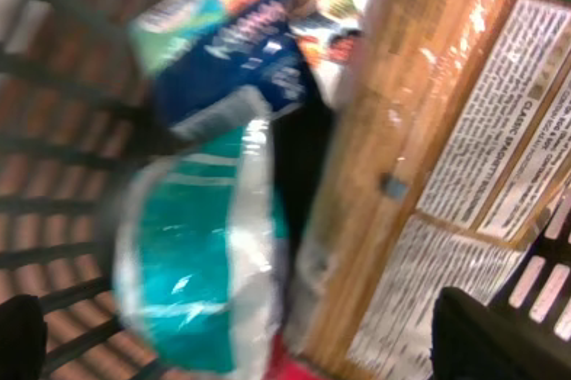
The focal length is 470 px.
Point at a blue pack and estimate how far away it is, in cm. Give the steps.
Location: (237, 80)
Edge pixels: (216, 30), (270, 115)
Span in the image = √((270 − 216)² + (115 − 30)²) = 101 px
Real span ≈ 4.9 cm
Distance from the camera = focal length × real span / span in the image = 470 × 4.9 / 101 = 22.8 cm
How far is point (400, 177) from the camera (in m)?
0.16
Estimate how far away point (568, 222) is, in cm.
18.7
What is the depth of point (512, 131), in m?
0.14
